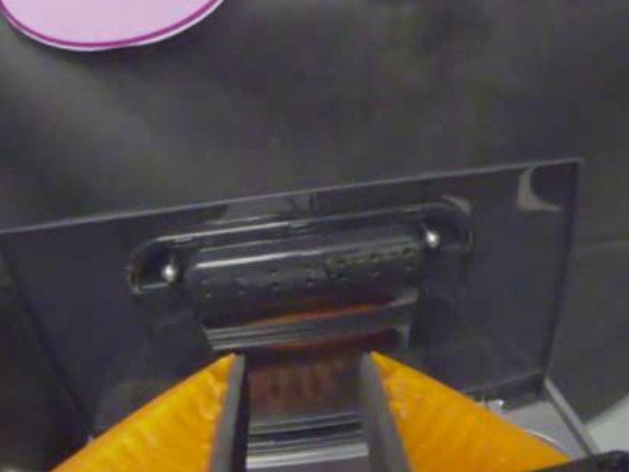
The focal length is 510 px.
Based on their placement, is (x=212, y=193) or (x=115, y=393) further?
(x=212, y=193)

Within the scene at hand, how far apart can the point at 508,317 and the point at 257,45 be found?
33.4 cm

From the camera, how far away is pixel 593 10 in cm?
43.5

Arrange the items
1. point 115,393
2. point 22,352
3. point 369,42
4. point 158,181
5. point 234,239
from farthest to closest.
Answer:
point 158,181 → point 369,42 → point 115,393 → point 22,352 → point 234,239

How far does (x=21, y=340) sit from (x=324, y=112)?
352mm

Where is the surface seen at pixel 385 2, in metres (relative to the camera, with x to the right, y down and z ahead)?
(0.065, -0.236, 0.407)

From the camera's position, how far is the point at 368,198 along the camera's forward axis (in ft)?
0.931

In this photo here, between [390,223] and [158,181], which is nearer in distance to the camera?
[390,223]

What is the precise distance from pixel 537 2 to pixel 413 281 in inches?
13.82

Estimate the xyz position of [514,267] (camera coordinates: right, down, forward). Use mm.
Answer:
(135, 28, 330)

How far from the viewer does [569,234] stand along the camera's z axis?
32.4 cm

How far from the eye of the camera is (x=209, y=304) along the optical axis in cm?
31.1

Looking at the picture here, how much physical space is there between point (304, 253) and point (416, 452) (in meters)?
0.198

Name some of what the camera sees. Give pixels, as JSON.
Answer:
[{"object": "washing machine", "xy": [542, 430]}]

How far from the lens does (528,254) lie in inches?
12.84

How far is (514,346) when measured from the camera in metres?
0.380

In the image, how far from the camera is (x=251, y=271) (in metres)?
0.294

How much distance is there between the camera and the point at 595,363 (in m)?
0.797
